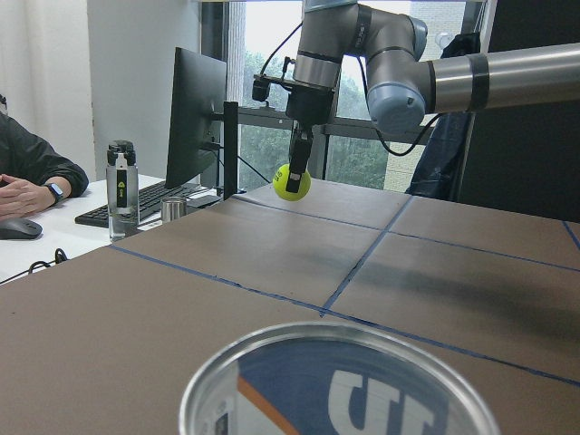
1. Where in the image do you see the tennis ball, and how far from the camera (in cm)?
(282, 183), 72.7 cm
